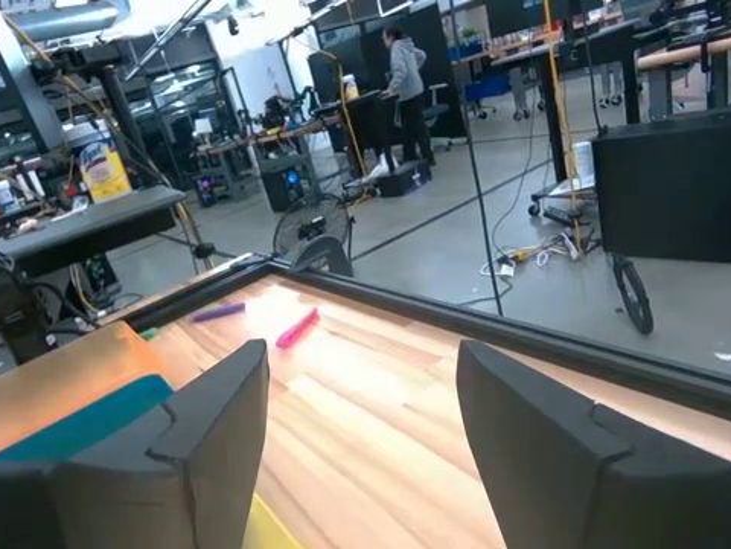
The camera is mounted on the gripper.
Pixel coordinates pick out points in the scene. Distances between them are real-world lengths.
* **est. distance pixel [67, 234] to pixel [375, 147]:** 13.0 ft
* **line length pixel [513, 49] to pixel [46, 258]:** 13.1 ft
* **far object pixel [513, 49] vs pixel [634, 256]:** Pixel [513, 49]
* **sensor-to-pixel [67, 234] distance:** 3.0 ft
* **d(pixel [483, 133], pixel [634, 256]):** 10.6 ft
